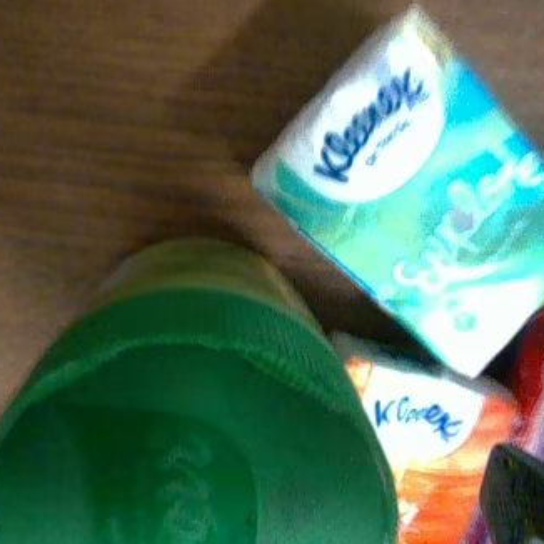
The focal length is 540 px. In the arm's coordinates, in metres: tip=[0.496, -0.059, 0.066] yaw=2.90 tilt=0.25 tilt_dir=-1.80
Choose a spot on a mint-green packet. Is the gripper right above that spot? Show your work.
Mint-green packet: pixel (404, 174)
Spot straight below the gripper: (213, 478)
Error right in the image ≈ 0.043 m
Error up in the image ≈ 0.053 m
Image right, in the arm's axes = (cos(yaw), sin(yaw)) = (cos(2.90), sin(2.90)) = (-0.971, 0.239)
Image up, in the arm's axes = (-sin(yaw), cos(yaw)) = (-0.239, -0.971)
Move = error right × image right + error up × image up = 0.043 × (-0.971, 0.239) + 0.053 × (-0.239, -0.971) = (-0.054, -0.041) m
Target = tip + move = (0.496, -0.059) + (-0.054, -0.041) = (0.442, -0.100) m
Length of the move = √((-0.054)² + (-0.041)²) = 0.068 m
Lined up (within 0.02 m)? 0.068 ≥ 0.02, so no
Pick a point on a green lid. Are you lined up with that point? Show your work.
Green lid: pixel (186, 466)
Spot straight below the gripper: (213, 478)
Error right in the image ≈ -0.004 m
Error up in the image ≈ 0.010 m
Image right, in the arm's axes = (cos(yaw), sin(yaw)) = (cos(2.90), sin(2.90)) = (-0.971, 0.239)
Image up, in the arm's axes = (-sin(yaw), cos(yaw)) = (-0.239, -0.971)
Move = error right × image right + error up × image up = -0.004 × (-0.971, 0.239) + 0.010 × (-0.239, -0.971) = (0.001, -0.011) m
Target = tip + move = (0.496, -0.059) + (0.001, -0.011) = (0.497, -0.070) m
Length of the move = √(0.001² + (-0.011)²) = 0.011 m
Lined up (within 0.02 m)? 0.011 < 0.02, so yes
